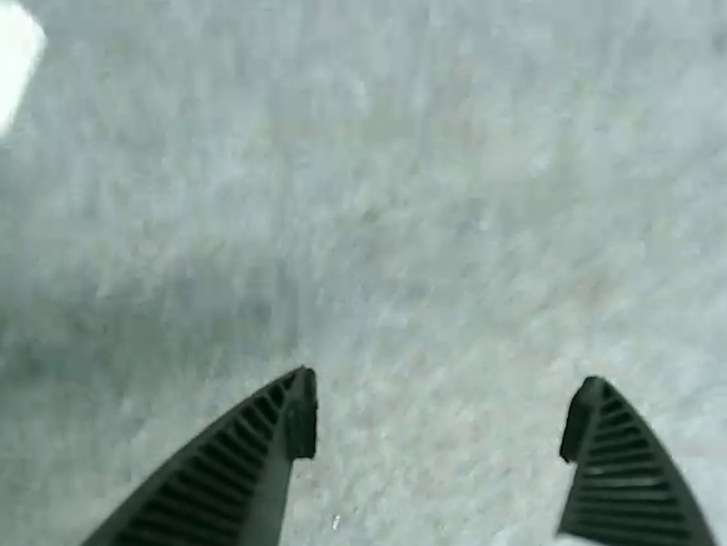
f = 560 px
For the log: distance between the spot at pixel (x=24, y=138) and the spot at pixel (x=466, y=178)?
A) 17.7 cm
B) 54.7 cm
C) 31.1 cm
A
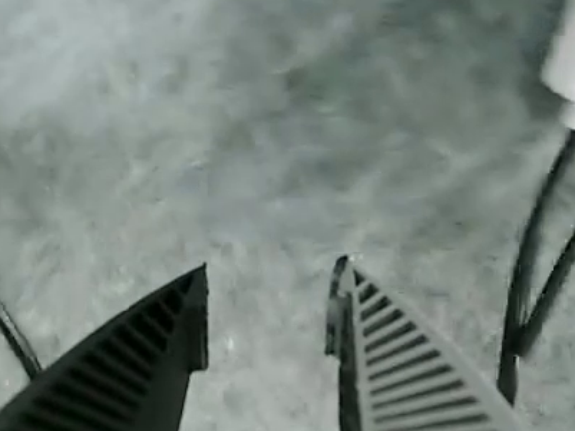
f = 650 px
For the log: distance between the spot at pixel (x=542, y=228) and the spot at pixel (x=422, y=172)?
A) 2.5 cm
B) 4.1 cm
B
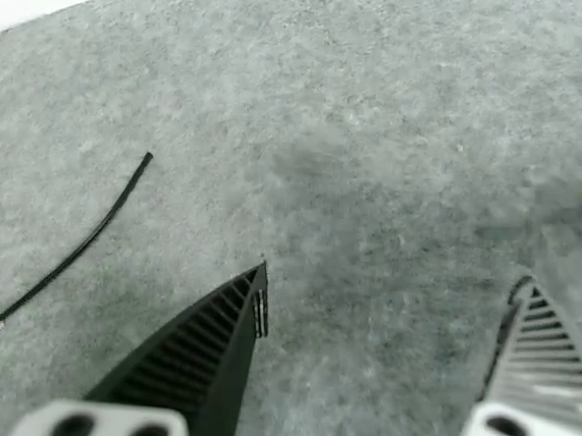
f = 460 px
For the log: distance between the spot at pixel (x=31, y=388) and the spot at pixel (x=253, y=207)?
A) 50.7 cm
B) 27.2 cm
C) 14.5 cm
D) 7.8 cm
C
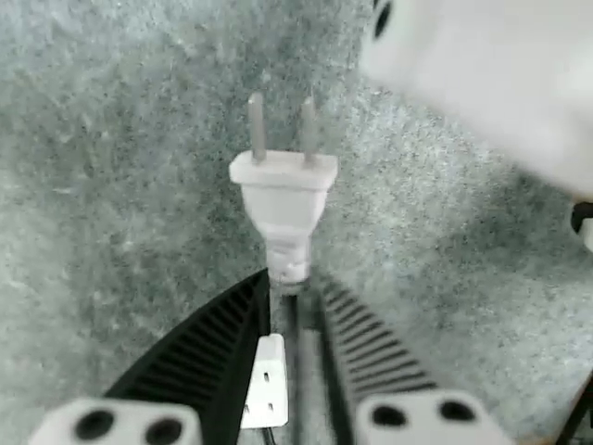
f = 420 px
For the log: distance between the spot at pixel (x=246, y=225) and the spot at pixel (x=335, y=103)?
A) 13.8 cm
B) 6.5 cm
B
